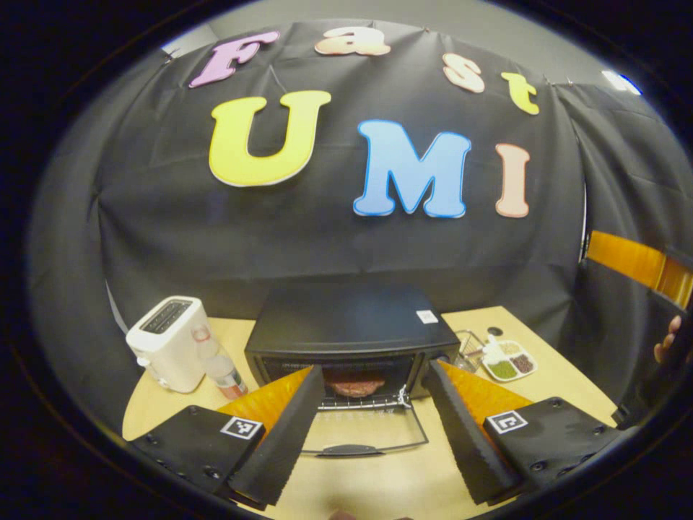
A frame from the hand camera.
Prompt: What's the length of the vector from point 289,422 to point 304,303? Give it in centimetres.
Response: About 39.7 centimeters.

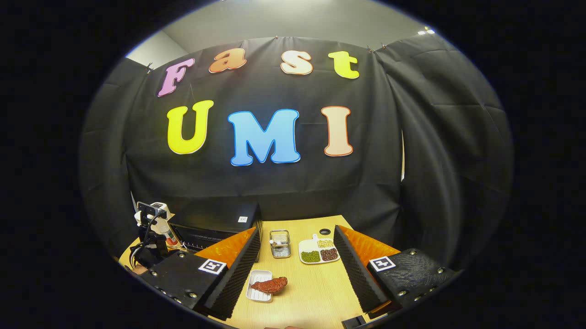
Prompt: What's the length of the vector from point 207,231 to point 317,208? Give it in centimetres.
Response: About 57.5 centimeters.

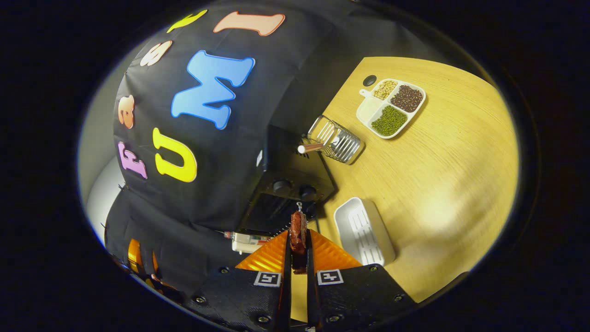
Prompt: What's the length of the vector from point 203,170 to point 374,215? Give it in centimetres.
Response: About 75.9 centimeters.

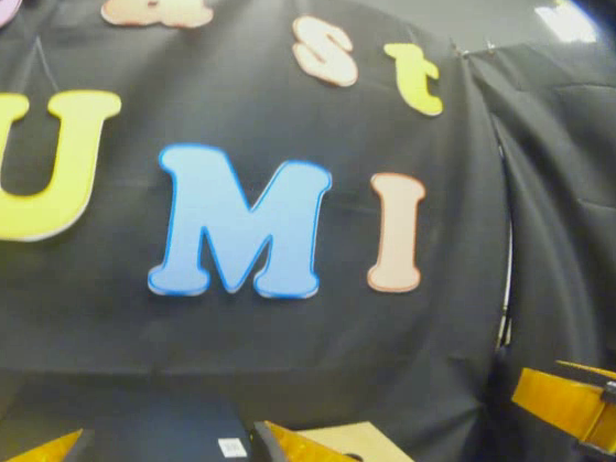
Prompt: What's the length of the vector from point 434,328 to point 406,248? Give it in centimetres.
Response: About 29.9 centimeters.

